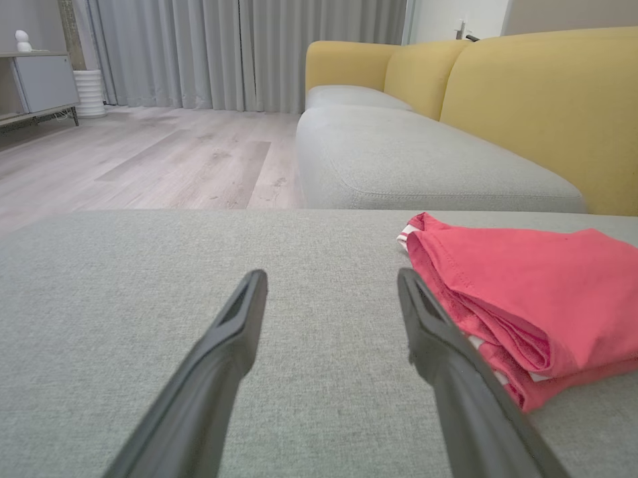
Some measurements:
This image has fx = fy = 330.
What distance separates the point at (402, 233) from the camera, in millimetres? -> It's about 309 mm away.
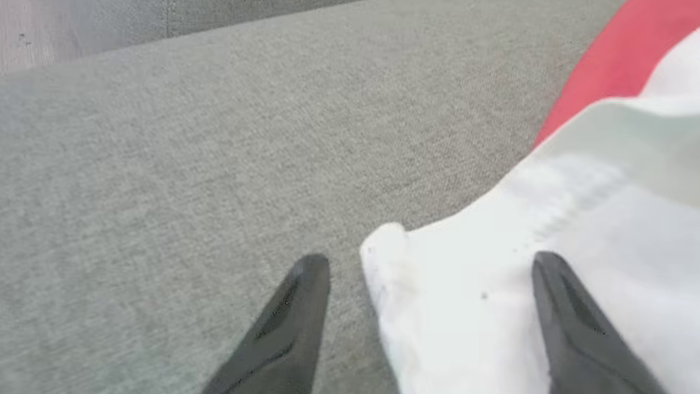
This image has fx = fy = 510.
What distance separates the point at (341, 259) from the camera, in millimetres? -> It's about 124 mm away.
